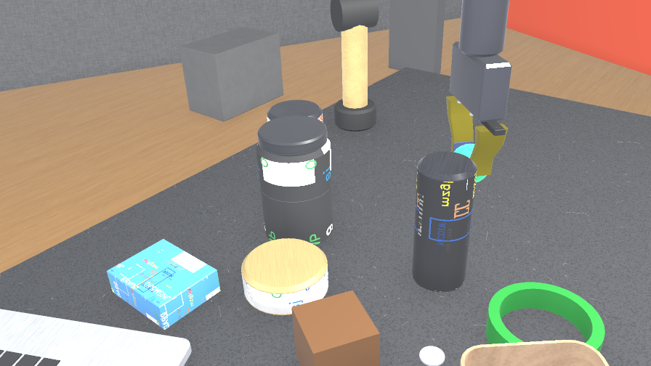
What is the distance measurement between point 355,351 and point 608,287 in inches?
11.14

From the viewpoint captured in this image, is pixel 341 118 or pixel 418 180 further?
pixel 341 118

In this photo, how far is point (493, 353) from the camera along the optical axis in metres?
0.400

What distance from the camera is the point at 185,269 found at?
55.5 centimetres

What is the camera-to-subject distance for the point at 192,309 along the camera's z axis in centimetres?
54.5

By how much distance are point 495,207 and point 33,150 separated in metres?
2.525

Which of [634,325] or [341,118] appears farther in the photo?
[341,118]

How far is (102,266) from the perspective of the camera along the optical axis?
0.611 meters

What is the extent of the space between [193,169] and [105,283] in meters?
1.872

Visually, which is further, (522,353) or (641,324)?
(641,324)

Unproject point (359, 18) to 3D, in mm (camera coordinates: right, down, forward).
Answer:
(49, -237, 808)

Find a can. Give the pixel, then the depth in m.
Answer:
(284, 275), 0.532 m

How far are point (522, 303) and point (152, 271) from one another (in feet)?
1.178

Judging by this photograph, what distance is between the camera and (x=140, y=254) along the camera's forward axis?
580 mm

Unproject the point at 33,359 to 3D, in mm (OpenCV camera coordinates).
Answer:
(-251, 152, 481)

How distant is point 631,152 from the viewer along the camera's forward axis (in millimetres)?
796

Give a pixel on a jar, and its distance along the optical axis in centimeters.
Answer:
(296, 179), 57.4 centimeters

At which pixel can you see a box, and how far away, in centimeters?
(164, 282), 53.9 centimeters

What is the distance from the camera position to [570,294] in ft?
1.676

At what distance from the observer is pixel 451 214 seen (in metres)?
0.504
